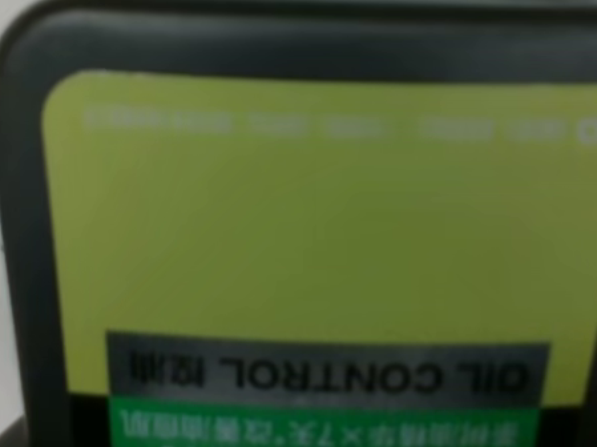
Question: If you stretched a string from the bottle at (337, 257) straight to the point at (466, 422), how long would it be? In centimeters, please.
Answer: about 2.4 cm

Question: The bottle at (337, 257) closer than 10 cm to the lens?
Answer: yep

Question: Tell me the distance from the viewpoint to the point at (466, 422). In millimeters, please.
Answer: about 87 mm

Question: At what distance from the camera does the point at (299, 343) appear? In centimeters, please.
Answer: about 8.3 cm

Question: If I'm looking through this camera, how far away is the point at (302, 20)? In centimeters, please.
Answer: about 7.2 cm

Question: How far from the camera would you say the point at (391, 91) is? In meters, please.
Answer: about 0.074 m

